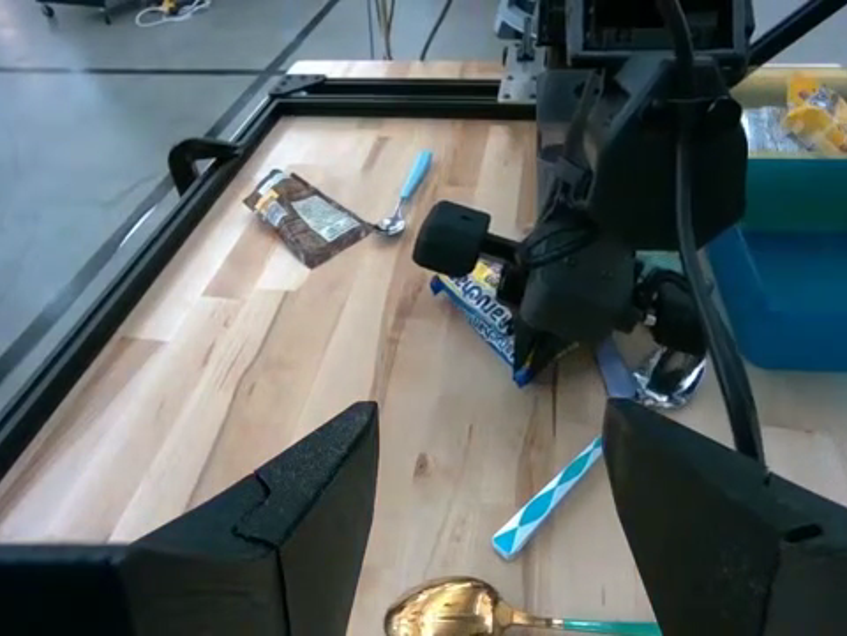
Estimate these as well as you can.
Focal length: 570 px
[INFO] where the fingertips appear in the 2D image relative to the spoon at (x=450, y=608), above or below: above
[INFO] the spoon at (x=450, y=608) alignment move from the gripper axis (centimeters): left by 0.6, down by 18.0
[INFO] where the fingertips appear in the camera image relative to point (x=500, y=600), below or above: above
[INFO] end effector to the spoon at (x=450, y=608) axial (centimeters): 12.7
